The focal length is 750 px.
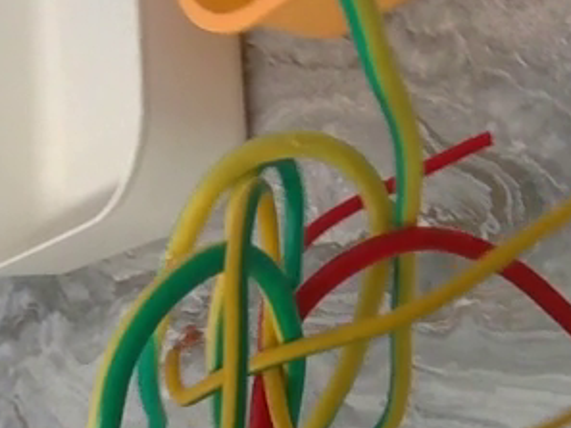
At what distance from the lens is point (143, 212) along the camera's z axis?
0.382 metres

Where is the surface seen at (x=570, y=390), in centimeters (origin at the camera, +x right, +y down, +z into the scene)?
(10.2, 6.3, 26.4)

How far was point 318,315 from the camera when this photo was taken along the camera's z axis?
0.360 m

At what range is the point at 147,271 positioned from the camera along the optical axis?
0.475 metres

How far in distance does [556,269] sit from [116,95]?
338 mm

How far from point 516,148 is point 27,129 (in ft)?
1.301

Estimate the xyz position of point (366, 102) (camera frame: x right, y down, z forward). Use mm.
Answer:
(37, -50, 353)

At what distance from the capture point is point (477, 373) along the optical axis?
0.293 m

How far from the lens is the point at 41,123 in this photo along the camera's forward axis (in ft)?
1.891

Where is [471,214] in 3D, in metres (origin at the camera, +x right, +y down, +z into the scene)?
(0.075, 0.001, 0.304)

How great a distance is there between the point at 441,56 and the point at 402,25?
28 millimetres

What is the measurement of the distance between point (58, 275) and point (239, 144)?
0.230m

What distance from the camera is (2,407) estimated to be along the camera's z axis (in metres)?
0.618

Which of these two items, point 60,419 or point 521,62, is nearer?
point 521,62

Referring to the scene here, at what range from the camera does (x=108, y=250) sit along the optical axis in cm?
45.4

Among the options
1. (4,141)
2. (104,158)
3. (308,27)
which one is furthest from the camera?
(4,141)

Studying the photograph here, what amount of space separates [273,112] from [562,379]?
204 mm

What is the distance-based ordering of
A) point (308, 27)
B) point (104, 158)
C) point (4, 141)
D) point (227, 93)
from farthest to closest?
point (4, 141) → point (104, 158) → point (227, 93) → point (308, 27)

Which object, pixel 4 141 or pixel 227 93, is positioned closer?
pixel 227 93

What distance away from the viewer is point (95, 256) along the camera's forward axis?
18.62 inches

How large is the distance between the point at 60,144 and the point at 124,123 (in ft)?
0.289

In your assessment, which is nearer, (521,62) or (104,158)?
(521,62)

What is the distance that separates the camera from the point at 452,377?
30.1 cm
